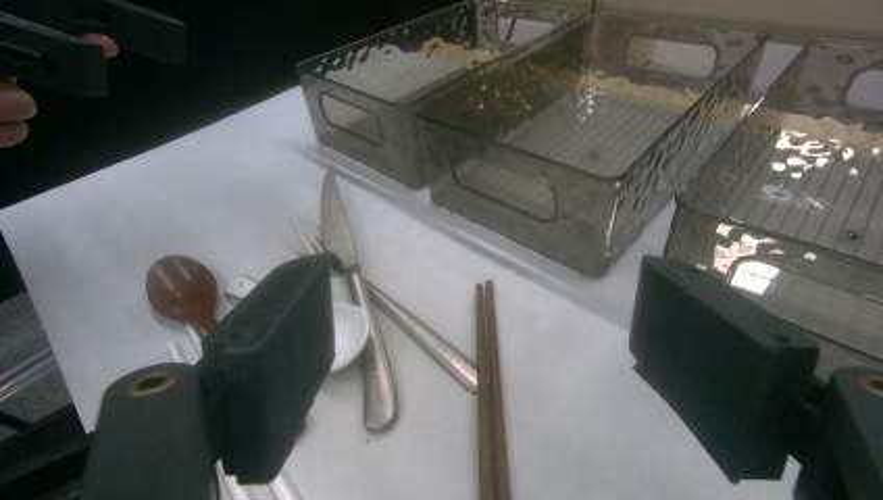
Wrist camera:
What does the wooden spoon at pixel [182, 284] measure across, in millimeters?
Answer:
Approx. 45 mm.
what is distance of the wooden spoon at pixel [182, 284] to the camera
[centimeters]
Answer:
Approx. 28.9 cm.
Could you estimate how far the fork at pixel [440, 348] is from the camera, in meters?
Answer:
Approx. 0.259 m.
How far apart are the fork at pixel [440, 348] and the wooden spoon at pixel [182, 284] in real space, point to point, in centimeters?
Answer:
Approx. 17.2 cm.
